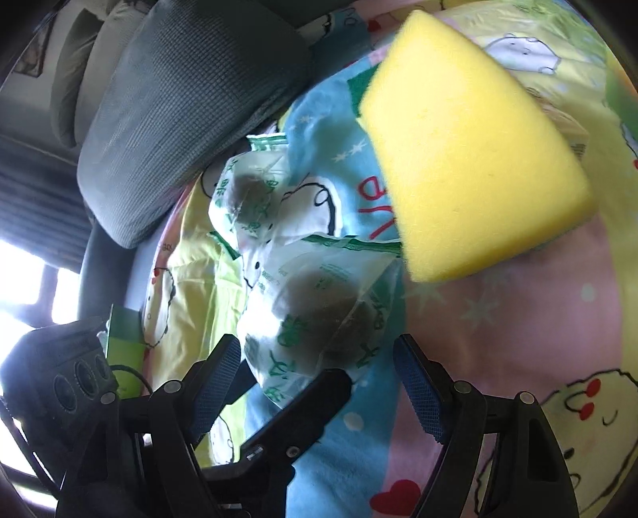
**Question:** Of the two, the spot at <362, 404> and the spot at <414, 365>, which is closest to the camera?
**Answer:** The spot at <414, 365>

**Question:** How far back from the lens is the spot at <260, 73>?
**Answer:** 224 millimeters

**Question:** Where along the depth axis is the spot at <445, 238>, counting from the camera?
**Answer:** 61 millimeters

**Question:** Who is nearer to the camera, the spot at <206, 139> or the spot at <321, 205>?
**Answer:** The spot at <321, 205>

